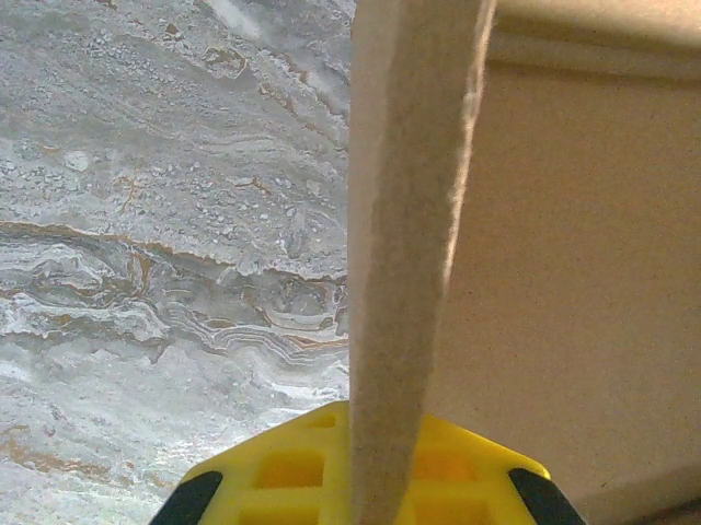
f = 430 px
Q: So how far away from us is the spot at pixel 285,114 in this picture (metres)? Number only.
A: 0.25
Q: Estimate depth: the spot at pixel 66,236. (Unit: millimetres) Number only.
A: 223
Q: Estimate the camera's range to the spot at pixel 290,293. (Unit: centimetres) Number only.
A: 27
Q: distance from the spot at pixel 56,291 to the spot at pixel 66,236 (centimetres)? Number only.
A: 3
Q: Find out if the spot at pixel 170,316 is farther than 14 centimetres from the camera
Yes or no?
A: yes
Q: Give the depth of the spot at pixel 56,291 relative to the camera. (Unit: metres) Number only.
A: 0.23
